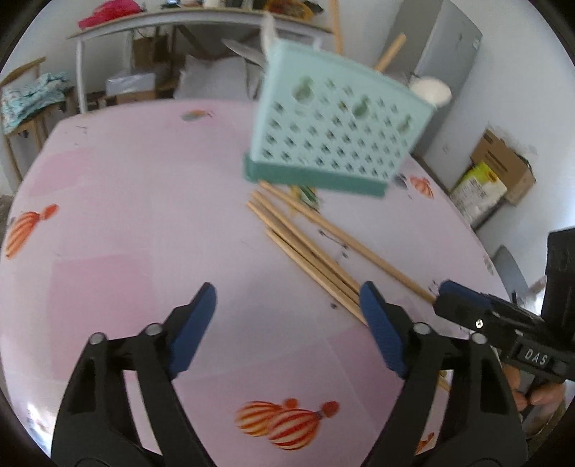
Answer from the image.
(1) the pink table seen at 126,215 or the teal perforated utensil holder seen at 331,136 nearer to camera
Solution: It's the pink table.
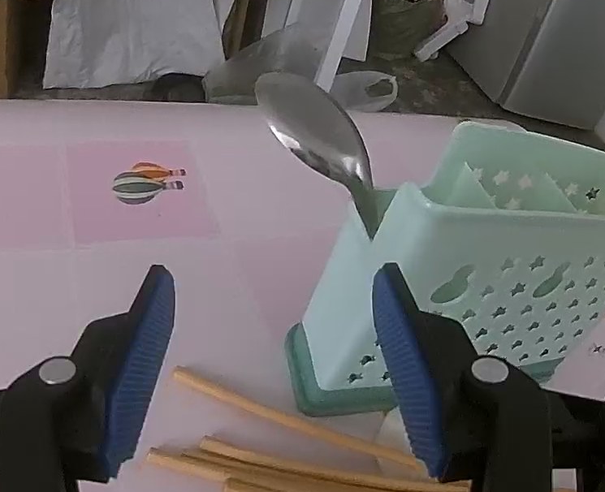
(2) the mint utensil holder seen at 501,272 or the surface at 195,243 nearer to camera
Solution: It's the mint utensil holder seen at 501,272.
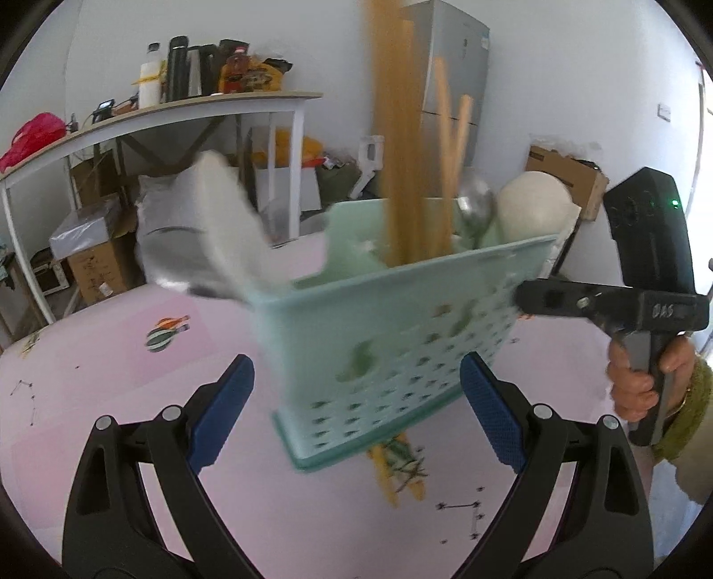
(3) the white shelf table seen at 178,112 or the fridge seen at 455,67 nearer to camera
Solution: It's the white shelf table.
